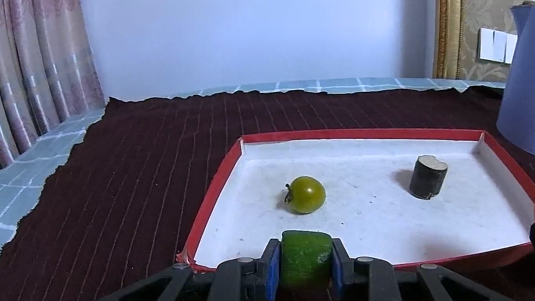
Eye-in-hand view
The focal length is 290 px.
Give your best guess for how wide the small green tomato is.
Around 3.5 centimetres

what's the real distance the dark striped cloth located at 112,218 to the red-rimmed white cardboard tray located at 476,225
Around 38.3 centimetres

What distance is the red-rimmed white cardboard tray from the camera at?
Around 24.3 centimetres

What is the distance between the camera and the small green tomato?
Around 26.0 centimetres

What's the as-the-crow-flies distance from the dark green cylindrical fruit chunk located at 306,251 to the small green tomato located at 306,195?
Around 12.8 centimetres

